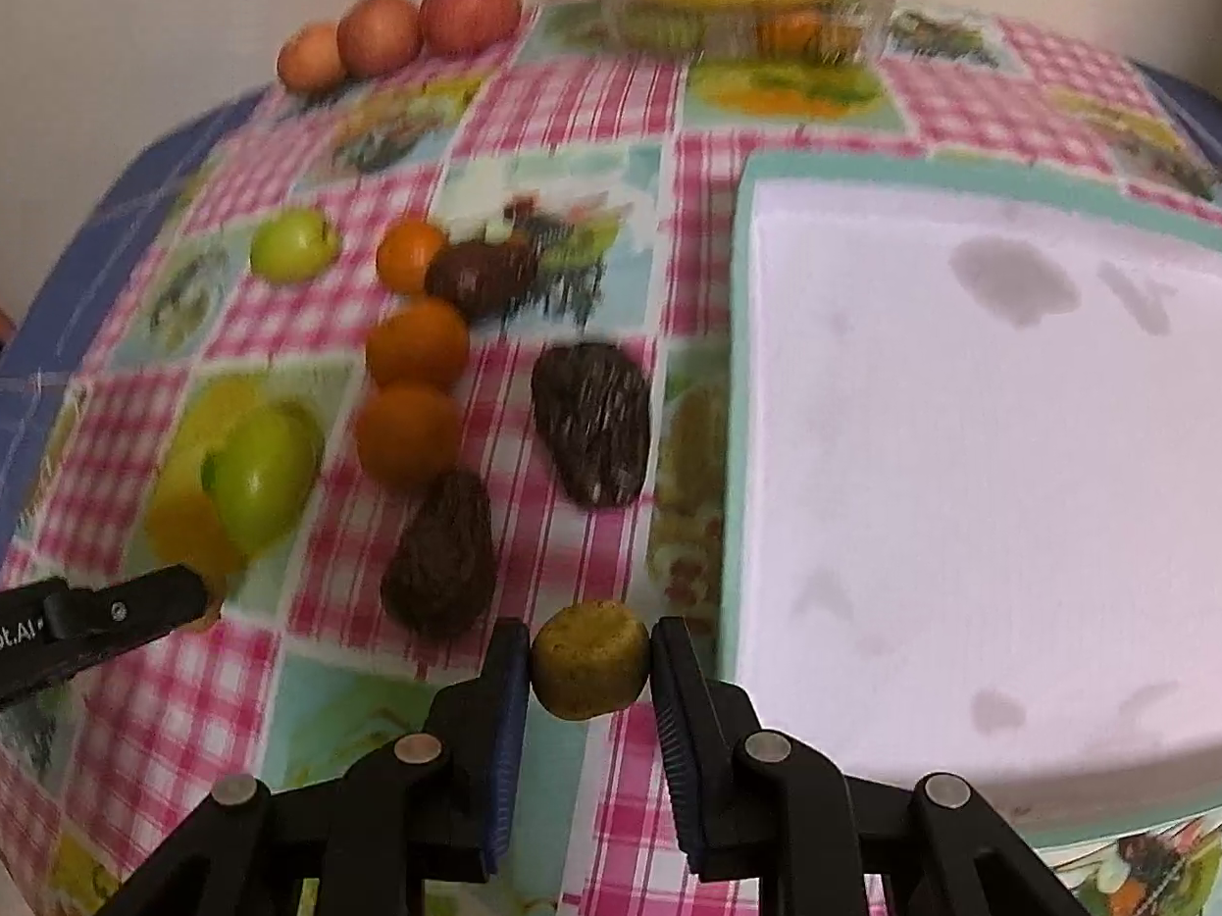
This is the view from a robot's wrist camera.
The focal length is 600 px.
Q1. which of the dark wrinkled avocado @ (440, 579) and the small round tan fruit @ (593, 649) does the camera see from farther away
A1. dark wrinkled avocado

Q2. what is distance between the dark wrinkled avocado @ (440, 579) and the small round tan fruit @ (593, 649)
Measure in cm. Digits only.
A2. 6.1

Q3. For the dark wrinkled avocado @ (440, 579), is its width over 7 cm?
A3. nope

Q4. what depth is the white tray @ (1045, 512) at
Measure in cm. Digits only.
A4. 14.7

